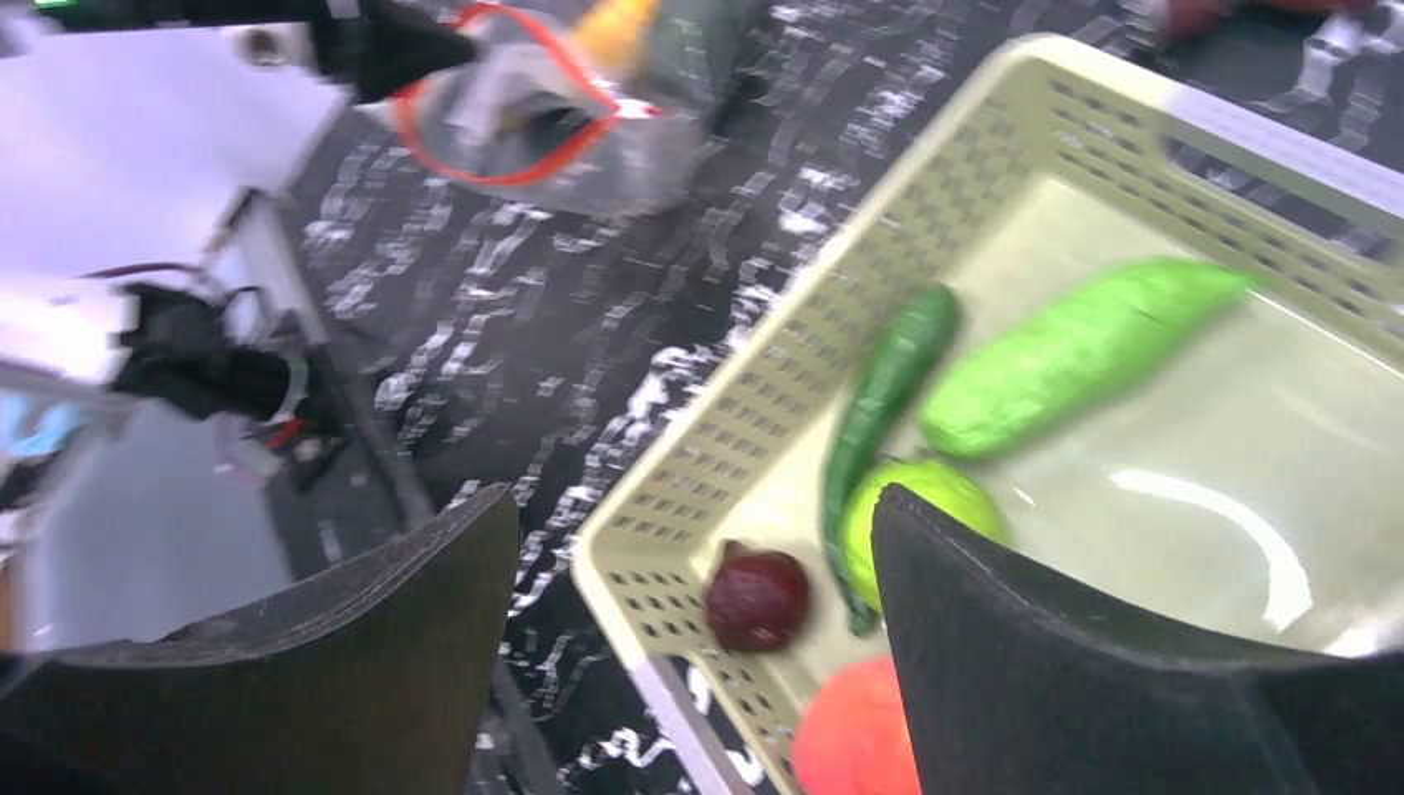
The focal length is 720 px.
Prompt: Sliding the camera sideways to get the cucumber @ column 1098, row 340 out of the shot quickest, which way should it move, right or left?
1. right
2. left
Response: 2

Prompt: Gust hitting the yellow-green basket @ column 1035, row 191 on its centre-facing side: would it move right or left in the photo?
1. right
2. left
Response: 1

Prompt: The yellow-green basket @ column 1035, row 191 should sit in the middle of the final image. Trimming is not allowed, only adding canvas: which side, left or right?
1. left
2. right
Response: 2

